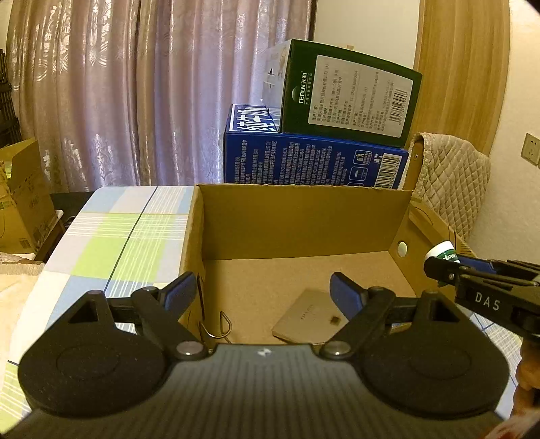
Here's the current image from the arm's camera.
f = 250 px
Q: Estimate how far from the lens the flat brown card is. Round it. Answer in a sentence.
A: Its depth is about 30 centimetres.
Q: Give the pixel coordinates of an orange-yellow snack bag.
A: I'd need a view that shows the orange-yellow snack bag, and this one doesn't.
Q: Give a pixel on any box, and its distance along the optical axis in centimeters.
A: (304,216), 35 centimetres
